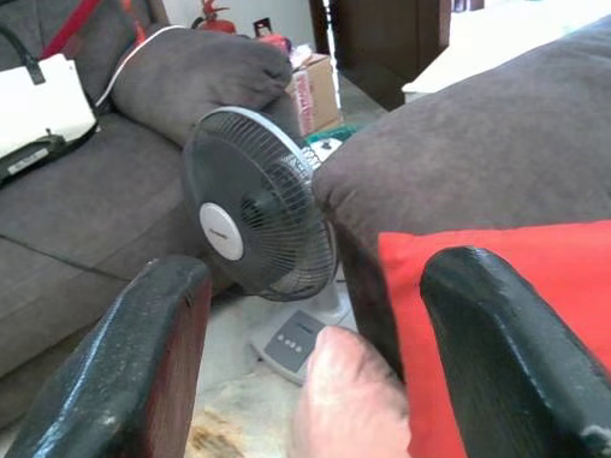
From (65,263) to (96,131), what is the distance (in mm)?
363

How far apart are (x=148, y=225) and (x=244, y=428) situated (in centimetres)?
41.4

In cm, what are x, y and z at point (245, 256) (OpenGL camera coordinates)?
(-9.1, -4.2, -74.6)

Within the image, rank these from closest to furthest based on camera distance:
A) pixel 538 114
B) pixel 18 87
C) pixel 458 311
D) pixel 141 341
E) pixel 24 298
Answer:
pixel 141 341 < pixel 458 311 < pixel 538 114 < pixel 24 298 < pixel 18 87

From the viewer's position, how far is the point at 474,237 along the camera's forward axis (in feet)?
1.285

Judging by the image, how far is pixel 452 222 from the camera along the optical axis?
47.5cm

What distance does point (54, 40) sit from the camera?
3.485ft

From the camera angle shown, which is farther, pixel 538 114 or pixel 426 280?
pixel 538 114

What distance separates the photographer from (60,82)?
1.030 meters

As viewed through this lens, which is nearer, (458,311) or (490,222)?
(458,311)

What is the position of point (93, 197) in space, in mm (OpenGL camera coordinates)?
(-378, 56, -857)

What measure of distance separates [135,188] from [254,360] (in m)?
0.423

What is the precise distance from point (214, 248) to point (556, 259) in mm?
551

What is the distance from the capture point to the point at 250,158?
0.690 meters

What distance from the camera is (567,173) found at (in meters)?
0.524

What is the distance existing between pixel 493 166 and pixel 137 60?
902 millimetres

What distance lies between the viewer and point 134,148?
3.119 feet

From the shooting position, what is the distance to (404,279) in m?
0.402

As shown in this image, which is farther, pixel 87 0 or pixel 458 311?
pixel 87 0

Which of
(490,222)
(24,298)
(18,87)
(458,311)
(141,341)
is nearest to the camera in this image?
(141,341)

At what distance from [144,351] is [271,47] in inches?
37.98

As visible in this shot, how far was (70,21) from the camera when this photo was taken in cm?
108.1

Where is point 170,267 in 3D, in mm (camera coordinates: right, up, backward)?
(-26, -7, -92)
